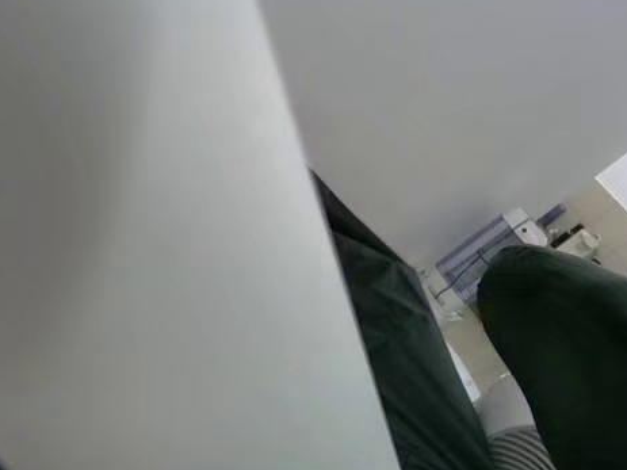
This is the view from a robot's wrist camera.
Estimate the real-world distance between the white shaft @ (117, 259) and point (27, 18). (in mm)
35 mm

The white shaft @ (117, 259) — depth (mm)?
46 mm

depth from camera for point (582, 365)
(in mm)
74 mm

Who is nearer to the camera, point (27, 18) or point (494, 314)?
point (27, 18)

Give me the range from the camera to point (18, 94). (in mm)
55 mm

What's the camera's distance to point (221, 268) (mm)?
49 mm

